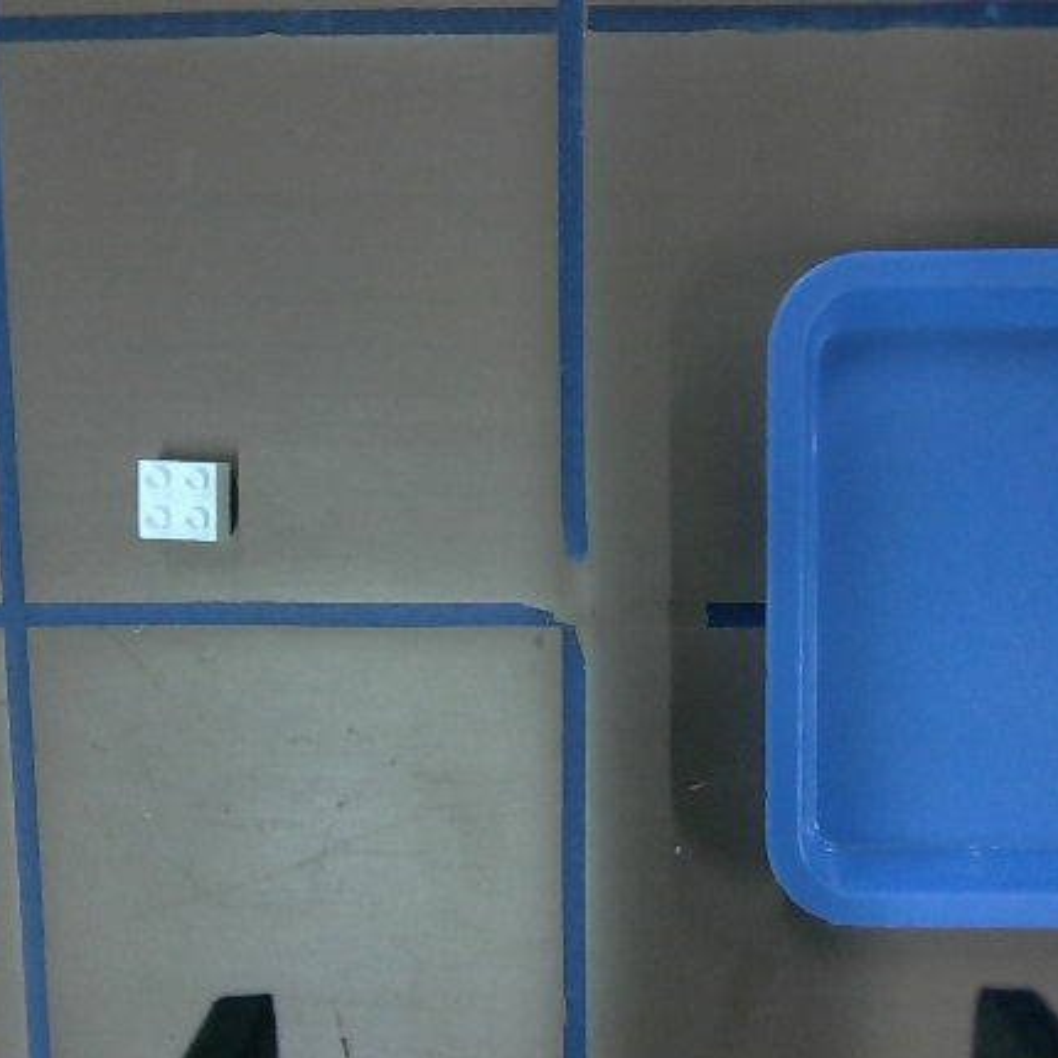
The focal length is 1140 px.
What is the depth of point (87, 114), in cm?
46.7
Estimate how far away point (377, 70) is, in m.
0.461
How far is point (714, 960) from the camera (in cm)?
49.7
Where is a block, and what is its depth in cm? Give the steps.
Position in the image: (183, 493)
Edges: (139, 500), (230, 500)
Size in the image = 230 - 139 = 91 px
Real size ≈ 3.6 cm
Distance = focal length · real size / size in the image = 1140 · 3.6 / 91 = 45.1 cm
